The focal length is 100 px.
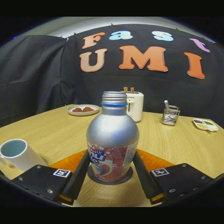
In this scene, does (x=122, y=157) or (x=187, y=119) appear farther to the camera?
(x=187, y=119)

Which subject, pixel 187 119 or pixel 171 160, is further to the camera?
pixel 187 119

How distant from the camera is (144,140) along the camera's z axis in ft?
1.061

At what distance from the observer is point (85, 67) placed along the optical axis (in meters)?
0.787

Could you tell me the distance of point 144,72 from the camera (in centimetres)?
63.5

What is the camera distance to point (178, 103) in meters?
0.607

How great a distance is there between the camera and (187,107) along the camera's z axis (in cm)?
58.4

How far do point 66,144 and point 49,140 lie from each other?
0.222 ft

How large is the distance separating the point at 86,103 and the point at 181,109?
79.3cm

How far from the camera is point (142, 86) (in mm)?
675

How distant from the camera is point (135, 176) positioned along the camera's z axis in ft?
0.556

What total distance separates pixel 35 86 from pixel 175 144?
3.688ft

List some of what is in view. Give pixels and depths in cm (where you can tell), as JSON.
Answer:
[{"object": "dark coaster", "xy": [110, 182]}, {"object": "plate", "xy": [82, 109], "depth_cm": 62.2}, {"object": "bottle", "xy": [112, 140], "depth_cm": 9.1}, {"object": "small tray", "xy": [206, 124]}, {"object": "toaster", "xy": [135, 106], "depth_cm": 47.2}, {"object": "wire holder", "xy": [170, 114]}]

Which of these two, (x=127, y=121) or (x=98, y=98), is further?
(x=98, y=98)

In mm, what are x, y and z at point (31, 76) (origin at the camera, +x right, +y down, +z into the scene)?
(-733, -383, 662)

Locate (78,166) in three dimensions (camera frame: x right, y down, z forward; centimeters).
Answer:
(-3.4, 6.5, 8.8)

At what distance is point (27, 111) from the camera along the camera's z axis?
714 mm

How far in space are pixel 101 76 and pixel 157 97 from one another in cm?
46.9
